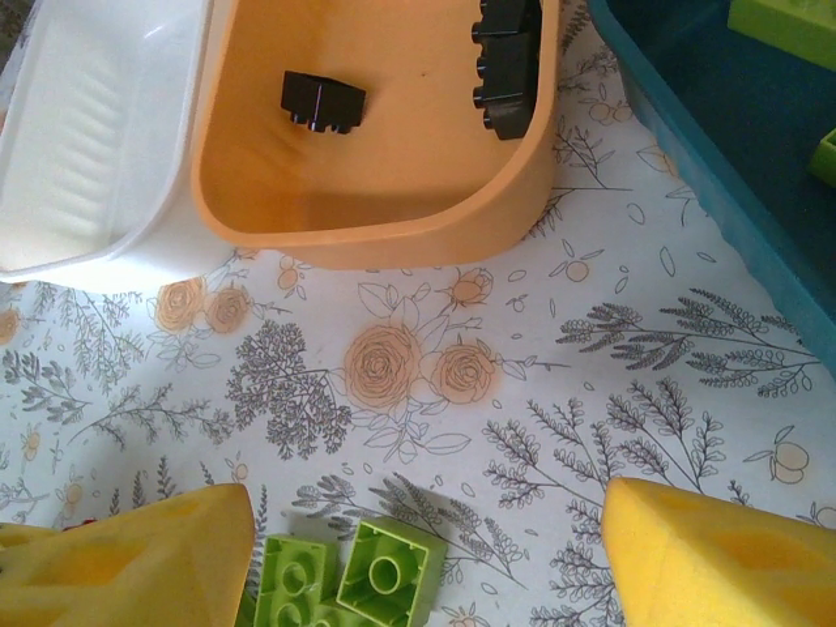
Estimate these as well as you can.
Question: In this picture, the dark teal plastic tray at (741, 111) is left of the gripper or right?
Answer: right

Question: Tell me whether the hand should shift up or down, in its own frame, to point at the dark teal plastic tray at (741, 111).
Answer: up

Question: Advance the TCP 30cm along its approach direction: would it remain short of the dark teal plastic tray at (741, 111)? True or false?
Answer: false

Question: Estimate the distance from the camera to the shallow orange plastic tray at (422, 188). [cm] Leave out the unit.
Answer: 25.5

